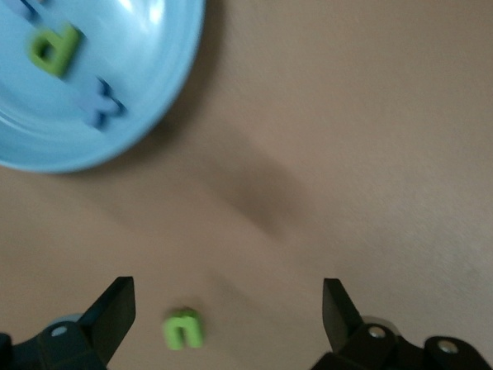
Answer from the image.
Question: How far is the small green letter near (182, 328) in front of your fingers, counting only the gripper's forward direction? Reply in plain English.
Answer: Roughly 55 mm.

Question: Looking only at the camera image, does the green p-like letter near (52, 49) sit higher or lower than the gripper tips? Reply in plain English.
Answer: The green p-like letter near (52, 49) is higher in the camera image.

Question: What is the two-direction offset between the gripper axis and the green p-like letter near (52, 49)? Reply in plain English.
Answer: Move the gripper 109 mm left and 135 mm up.

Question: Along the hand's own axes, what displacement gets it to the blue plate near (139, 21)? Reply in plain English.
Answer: The hand-frame displacement from the fingertips to the blue plate near (139, 21) is 54 mm left, 150 mm up and 35 mm forward.

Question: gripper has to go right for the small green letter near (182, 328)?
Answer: No.

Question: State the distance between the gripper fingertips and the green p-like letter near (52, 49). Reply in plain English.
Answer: Looks like 178 mm.

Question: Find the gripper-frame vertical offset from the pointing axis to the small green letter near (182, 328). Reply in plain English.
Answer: Go 50 mm down.

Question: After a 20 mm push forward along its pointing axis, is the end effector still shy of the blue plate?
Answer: Yes.

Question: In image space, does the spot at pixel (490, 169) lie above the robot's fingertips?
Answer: Yes.

